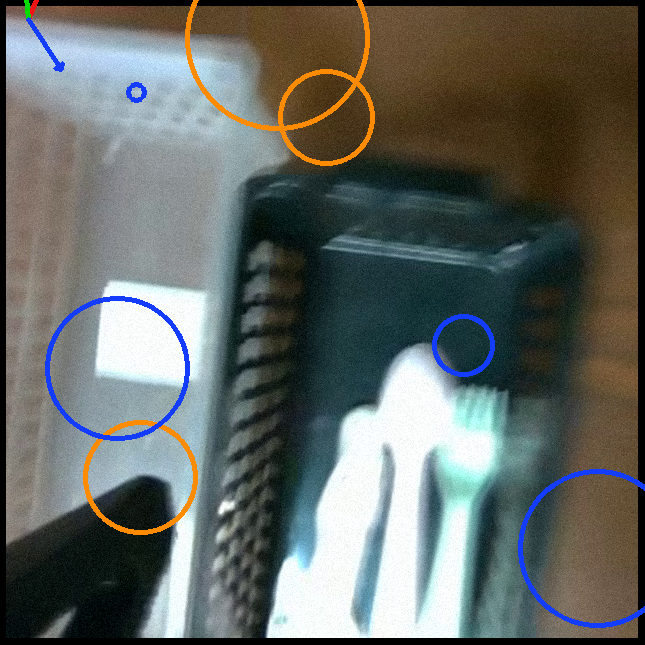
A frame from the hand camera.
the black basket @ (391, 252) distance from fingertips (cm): 19.7
